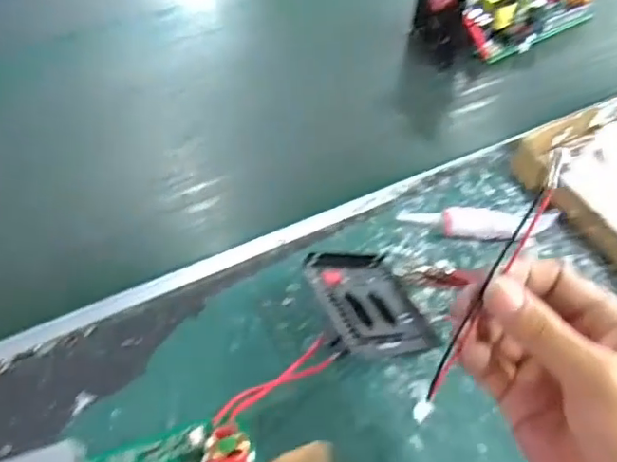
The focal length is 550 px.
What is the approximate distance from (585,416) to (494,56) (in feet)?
1.802

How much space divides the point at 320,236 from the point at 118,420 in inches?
8.50

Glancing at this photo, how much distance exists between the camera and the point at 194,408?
40.0cm

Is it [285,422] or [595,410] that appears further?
[285,422]

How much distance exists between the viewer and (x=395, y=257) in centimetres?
47.0

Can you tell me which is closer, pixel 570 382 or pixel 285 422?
pixel 570 382

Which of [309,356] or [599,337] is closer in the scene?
[599,337]

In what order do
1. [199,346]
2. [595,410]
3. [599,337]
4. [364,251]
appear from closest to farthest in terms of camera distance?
1. [595,410]
2. [599,337]
3. [199,346]
4. [364,251]

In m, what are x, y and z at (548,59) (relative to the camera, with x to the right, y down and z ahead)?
(0.301, -0.215, 0.681)

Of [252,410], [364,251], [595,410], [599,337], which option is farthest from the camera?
[364,251]

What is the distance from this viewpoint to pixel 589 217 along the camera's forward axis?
467 millimetres

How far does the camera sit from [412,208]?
1.661ft

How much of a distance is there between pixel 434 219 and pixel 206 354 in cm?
22.3

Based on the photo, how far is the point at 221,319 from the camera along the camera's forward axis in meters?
0.443

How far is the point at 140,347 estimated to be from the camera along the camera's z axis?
429 millimetres

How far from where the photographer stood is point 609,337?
9.48 inches

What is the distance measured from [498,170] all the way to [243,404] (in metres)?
0.333

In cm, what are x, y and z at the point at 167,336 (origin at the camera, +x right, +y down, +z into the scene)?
(-11.2, 8.4, 43.6)

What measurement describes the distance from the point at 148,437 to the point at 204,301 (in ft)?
0.372

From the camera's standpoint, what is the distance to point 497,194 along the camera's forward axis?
1.701ft

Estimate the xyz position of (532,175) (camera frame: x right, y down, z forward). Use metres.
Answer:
(0.211, -0.052, 0.511)

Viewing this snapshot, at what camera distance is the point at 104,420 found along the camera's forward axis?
39.3cm

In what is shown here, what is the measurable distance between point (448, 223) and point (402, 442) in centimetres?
18.7
